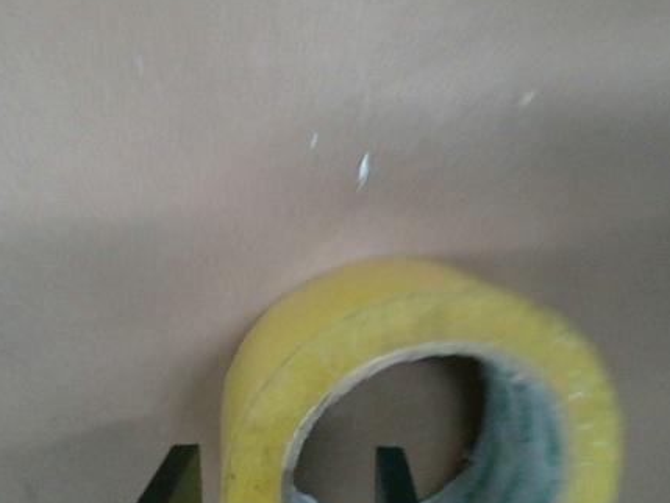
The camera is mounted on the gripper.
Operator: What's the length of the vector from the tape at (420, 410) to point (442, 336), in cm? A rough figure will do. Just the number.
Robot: 6
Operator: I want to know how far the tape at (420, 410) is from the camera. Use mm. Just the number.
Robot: 192
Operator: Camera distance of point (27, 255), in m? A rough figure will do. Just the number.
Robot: 0.17
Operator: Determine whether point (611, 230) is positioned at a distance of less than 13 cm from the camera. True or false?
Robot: false
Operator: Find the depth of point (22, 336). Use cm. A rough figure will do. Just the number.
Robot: 17
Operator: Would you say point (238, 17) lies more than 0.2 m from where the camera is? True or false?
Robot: false
